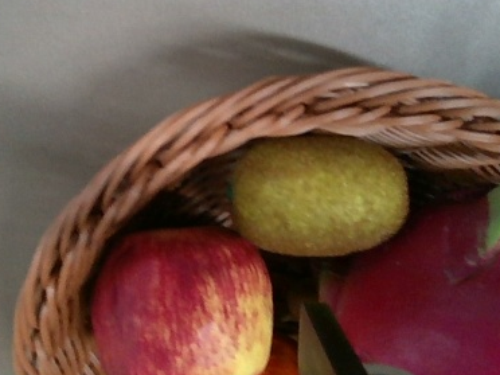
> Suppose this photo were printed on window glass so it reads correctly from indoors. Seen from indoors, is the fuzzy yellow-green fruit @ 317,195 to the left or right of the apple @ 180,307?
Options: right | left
right
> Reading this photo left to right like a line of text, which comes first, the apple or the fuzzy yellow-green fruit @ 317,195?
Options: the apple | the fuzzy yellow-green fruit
the apple
